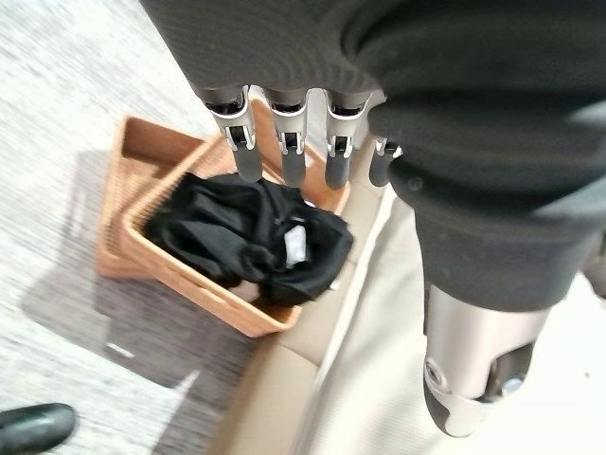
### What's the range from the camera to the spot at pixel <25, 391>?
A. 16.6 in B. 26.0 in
A

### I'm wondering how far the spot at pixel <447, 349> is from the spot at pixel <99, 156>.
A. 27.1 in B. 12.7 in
A

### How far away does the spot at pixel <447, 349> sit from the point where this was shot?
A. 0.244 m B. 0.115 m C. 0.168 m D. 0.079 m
D

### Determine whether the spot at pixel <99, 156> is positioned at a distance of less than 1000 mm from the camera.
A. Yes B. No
A

